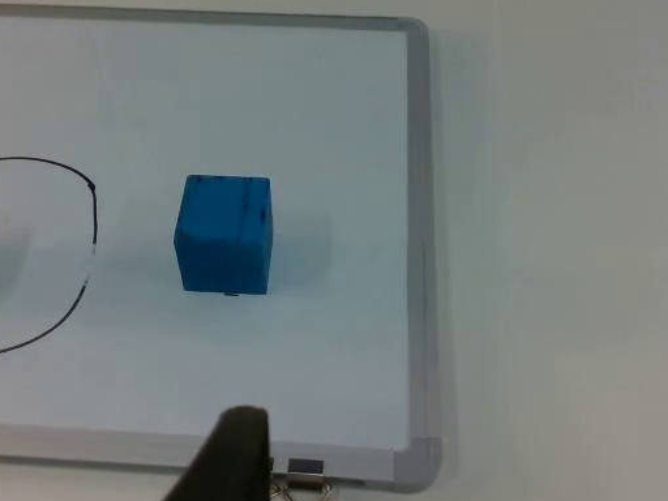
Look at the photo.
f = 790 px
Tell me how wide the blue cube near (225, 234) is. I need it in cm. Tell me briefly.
The blue cube near (225, 234): about 5.5cm.
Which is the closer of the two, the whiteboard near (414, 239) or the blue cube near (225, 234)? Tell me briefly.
The blue cube, I think.
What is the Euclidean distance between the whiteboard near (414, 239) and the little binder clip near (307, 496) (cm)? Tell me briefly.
Looks like 17.9cm.
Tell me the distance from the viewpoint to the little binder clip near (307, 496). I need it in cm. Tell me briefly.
40.1cm or so.
